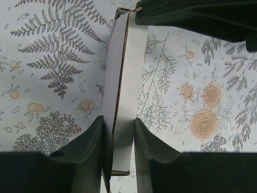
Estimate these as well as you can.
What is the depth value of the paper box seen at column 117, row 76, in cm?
It's roughly 13.6 cm from the lens.
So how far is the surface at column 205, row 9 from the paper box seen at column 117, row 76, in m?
Roughly 0.073 m.
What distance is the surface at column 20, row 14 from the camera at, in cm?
18.5 cm or so.
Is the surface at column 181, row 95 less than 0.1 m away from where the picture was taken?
no
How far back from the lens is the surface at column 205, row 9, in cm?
The surface at column 205, row 9 sits about 9.8 cm away.
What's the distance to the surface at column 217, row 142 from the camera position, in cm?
Close to 25.1 cm.
